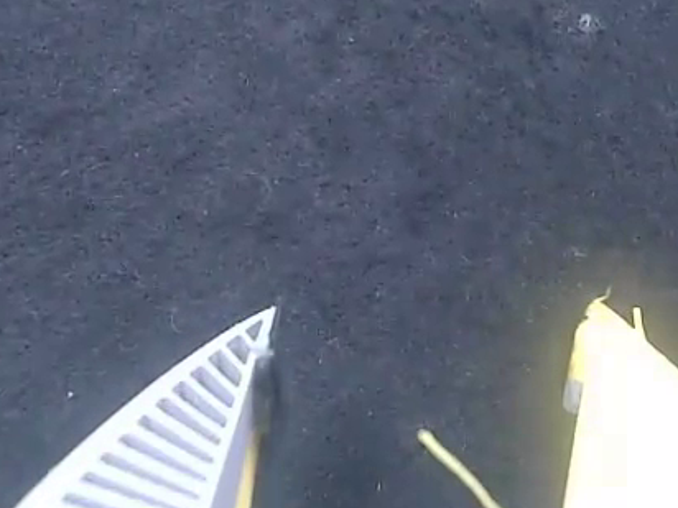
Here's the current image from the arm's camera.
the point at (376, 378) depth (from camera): 184 mm.
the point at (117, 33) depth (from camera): 203 mm.
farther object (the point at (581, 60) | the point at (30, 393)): The point at (581, 60).
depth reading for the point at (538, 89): 231 mm.
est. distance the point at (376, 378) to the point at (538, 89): 109 mm.
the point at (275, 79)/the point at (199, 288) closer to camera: The point at (199, 288).
